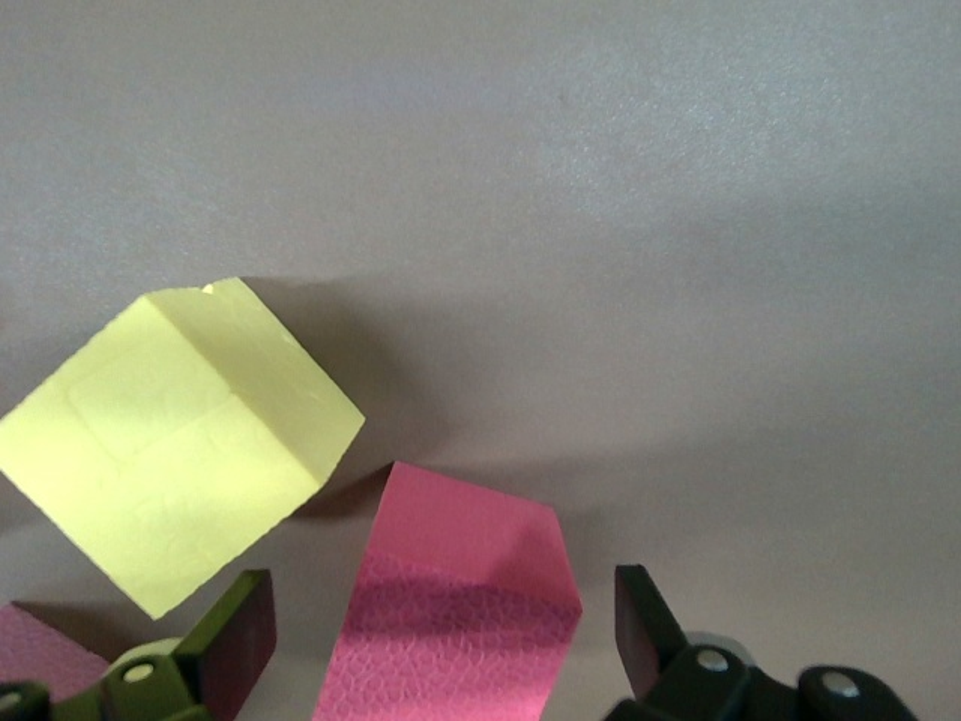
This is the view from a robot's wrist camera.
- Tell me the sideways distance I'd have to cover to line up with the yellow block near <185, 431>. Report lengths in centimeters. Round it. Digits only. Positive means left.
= +6
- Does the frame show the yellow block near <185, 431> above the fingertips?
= yes
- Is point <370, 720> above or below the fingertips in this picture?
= below
